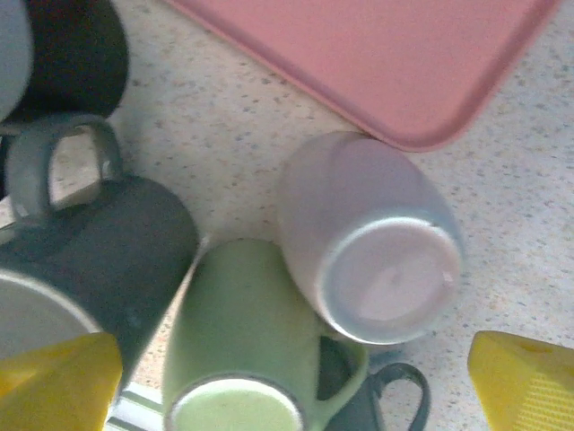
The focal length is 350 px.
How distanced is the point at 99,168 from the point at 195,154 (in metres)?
0.051

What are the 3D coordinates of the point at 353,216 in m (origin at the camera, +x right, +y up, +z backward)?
(0.021, 0.001, -0.115)

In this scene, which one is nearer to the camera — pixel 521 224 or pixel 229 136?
pixel 229 136

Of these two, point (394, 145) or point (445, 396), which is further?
point (445, 396)

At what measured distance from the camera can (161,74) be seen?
18.9 centimetres

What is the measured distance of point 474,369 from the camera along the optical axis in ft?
0.300

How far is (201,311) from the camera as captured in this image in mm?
163

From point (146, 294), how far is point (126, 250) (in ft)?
0.065

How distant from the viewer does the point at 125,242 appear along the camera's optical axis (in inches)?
5.69

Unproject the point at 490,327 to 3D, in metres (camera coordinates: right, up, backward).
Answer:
(0.146, -0.078, -0.252)

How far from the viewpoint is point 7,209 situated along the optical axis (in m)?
0.211

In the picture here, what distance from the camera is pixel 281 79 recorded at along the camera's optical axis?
193mm

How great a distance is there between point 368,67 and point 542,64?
0.099m

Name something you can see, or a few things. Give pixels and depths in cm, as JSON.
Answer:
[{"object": "pale pink mug", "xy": [368, 243], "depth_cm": 11.6}, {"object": "green mug", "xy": [243, 333], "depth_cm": 14.6}]

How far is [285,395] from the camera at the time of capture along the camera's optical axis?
135 mm

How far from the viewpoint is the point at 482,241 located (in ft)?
0.753

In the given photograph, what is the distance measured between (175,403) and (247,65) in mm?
165

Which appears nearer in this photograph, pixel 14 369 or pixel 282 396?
pixel 14 369
